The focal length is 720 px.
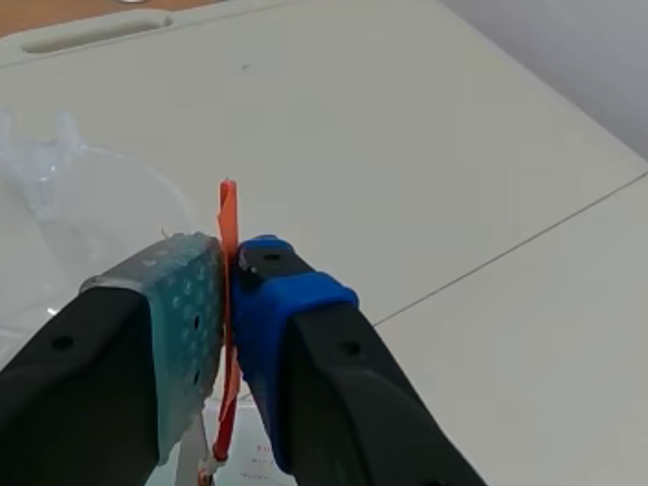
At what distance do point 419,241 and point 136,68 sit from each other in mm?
207

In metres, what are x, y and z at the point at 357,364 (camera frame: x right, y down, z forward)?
(0.004, 0.015, 0.088)

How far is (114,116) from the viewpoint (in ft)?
1.361

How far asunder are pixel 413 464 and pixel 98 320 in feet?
0.149

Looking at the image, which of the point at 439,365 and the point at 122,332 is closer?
the point at 122,332

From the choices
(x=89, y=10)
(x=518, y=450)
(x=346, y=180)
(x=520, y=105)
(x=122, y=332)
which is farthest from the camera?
(x=89, y=10)

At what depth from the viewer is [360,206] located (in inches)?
16.34

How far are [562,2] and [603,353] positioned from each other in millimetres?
333

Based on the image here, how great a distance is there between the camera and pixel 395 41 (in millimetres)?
538

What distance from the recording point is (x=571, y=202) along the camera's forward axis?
0.458m

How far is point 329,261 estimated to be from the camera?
0.383 metres

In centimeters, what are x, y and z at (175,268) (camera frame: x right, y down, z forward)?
(-2.3, 0.4, 10.9)

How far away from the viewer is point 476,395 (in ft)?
1.137

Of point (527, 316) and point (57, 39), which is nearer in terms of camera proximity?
point (527, 316)

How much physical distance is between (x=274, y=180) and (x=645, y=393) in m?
0.227

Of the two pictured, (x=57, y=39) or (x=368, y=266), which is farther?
(x=57, y=39)

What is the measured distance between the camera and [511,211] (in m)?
0.439

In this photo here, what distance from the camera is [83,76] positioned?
43.0 centimetres

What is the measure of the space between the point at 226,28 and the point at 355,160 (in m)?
0.143

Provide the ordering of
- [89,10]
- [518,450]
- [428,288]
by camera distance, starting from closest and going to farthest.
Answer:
1. [518,450]
2. [428,288]
3. [89,10]

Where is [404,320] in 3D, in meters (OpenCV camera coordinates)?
(0.041, 0.039, 0.367)

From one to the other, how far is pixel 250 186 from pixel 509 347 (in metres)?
0.165

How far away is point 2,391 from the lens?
2.97 inches
